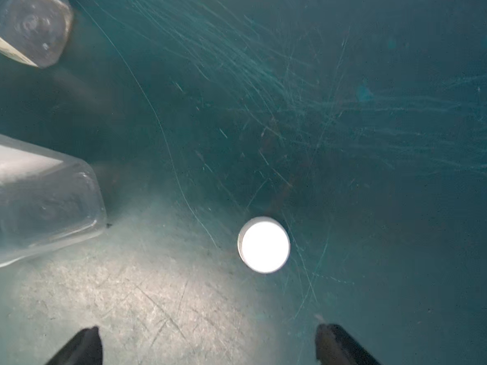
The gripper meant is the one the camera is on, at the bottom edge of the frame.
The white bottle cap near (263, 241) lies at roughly 220 mm from the camera.
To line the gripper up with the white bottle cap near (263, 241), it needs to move 45 mm right.
